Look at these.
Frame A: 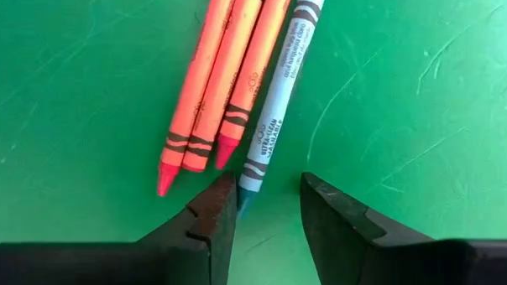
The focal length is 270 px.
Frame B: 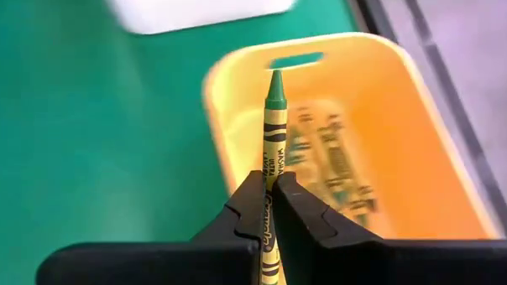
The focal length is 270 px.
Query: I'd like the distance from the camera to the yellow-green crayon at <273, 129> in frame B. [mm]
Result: Approximately 97 millimetres.
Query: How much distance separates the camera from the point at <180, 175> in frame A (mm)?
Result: 106 millimetres, roughly.
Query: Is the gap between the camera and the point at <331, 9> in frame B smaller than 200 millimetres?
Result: no
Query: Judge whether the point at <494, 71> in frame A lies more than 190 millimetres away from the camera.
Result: no
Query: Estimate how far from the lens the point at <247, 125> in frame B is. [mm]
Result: Its depth is about 240 millimetres.
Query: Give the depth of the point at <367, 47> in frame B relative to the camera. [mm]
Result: Estimated at 202 millimetres.
